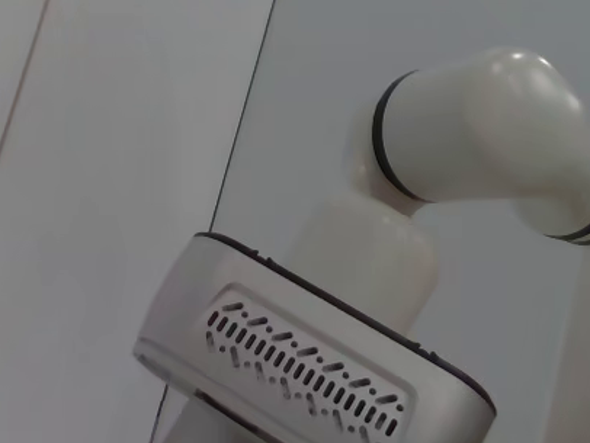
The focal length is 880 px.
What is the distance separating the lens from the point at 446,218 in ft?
2.99

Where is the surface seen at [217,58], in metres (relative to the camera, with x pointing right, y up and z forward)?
(-0.075, 0.158, 0.851)

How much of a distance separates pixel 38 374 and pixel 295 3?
49.2cm

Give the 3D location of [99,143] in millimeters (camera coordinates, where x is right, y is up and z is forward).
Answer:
(-153, 61, 681)

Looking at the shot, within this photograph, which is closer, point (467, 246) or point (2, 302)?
point (2, 302)

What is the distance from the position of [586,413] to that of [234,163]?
3.575 feet

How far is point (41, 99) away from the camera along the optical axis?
0.60 meters

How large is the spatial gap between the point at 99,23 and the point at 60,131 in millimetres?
88

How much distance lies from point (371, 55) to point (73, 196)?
15.83 inches

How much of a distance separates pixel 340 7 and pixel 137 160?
326mm

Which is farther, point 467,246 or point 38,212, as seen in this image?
point 467,246

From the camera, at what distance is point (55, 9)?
23.42 inches

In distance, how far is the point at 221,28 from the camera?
2.769 feet

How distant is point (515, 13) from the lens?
0.94 m

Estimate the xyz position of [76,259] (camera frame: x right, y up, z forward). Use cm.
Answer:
(-17.2, -3.0, 68.7)

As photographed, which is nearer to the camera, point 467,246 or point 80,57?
point 80,57

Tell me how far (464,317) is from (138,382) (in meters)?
0.33

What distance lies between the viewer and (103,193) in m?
0.70

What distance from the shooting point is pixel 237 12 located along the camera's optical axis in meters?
0.87

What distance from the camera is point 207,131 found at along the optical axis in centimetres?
86.4

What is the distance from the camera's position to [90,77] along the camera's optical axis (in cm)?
65.1
